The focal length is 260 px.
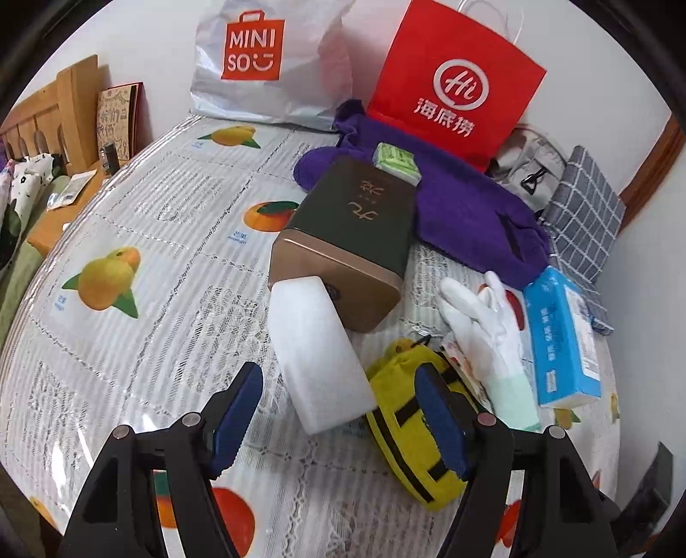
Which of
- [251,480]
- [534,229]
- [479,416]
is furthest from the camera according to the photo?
[534,229]

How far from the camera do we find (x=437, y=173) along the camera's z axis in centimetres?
36.4

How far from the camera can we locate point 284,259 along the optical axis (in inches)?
5.95

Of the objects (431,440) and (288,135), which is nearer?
(431,440)

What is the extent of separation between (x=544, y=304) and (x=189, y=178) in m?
0.422

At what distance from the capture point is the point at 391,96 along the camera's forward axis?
306mm

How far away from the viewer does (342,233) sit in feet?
0.497

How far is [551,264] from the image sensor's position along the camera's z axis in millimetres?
317

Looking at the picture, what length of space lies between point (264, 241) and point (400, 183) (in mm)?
123

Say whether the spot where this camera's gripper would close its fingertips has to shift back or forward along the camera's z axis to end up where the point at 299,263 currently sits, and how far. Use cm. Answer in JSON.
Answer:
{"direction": "forward", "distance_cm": 2.0}

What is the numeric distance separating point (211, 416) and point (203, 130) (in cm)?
36.9

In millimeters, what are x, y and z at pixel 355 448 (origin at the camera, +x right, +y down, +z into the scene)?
(10, 96, 149)

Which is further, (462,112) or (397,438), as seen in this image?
(462,112)

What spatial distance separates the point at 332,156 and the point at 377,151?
0.341 ft

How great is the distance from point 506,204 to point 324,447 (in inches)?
18.07

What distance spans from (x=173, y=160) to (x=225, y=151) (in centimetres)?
6.6

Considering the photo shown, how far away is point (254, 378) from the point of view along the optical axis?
0.337 feet

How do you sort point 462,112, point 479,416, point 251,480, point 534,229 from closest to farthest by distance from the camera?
1. point 479,416
2. point 251,480
3. point 462,112
4. point 534,229

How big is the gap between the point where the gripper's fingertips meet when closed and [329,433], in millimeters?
54

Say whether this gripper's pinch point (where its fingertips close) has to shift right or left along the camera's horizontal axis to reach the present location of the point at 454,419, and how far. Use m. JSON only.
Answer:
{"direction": "right", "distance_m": 0.037}

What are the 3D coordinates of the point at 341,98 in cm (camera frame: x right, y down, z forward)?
(0.4, -29.5, 30.9)

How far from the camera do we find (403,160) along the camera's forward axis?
11.49 inches

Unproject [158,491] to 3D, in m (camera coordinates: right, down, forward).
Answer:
(-0.108, 0.116, 0.098)

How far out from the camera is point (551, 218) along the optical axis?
325 mm

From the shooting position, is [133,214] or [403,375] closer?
[403,375]

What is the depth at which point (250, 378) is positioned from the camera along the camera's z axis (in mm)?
99

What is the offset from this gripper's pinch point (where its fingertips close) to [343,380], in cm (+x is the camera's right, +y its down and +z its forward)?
(0.2, 0.4, -1.0)
